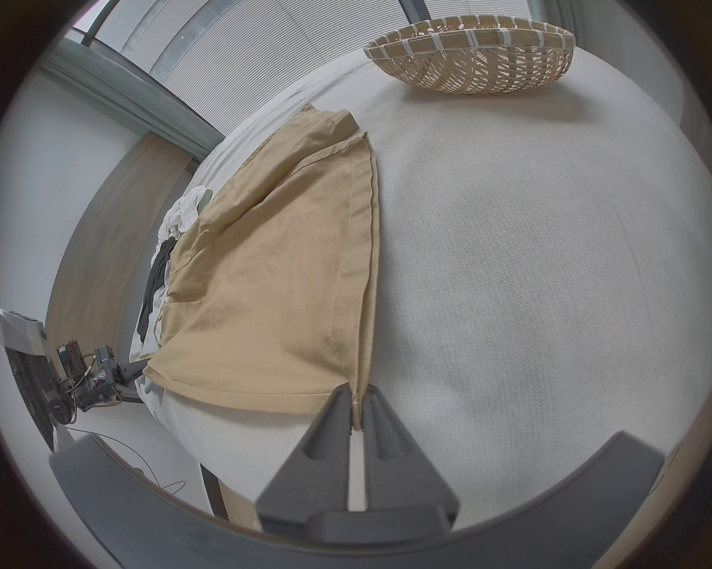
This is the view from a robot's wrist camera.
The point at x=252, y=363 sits 14.1cm from the camera.
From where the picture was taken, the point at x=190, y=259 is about 23.0cm away.
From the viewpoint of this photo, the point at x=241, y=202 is 21.3cm away.
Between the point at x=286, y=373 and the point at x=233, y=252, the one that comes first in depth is the point at x=286, y=373.
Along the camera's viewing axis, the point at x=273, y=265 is 16.8cm out.
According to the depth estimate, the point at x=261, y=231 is 19.6cm from the camera.
